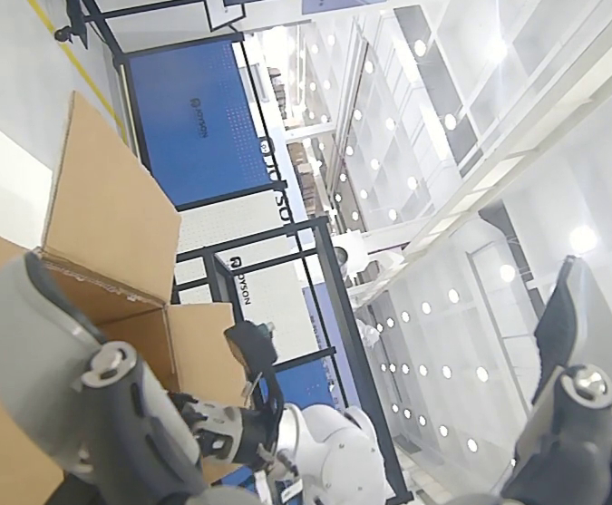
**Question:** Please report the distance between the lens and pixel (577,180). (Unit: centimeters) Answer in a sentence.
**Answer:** The z-distance from the camera to pixel (577,180) is 455.6 cm.

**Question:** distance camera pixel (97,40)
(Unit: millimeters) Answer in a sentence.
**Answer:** Looking through the camera, pixel (97,40) is about 3445 mm away.

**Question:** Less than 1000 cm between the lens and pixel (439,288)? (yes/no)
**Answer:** yes

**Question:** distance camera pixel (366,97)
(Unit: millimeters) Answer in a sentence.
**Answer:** The z-distance from the camera to pixel (366,97) is 6240 mm.

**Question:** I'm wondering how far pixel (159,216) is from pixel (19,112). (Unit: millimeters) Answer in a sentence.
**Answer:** A straight line from pixel (19,112) to pixel (159,216) would be 1979 mm long.

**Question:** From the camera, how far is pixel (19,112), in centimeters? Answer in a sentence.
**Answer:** From where the picture was taken, pixel (19,112) is about 202.1 cm away.

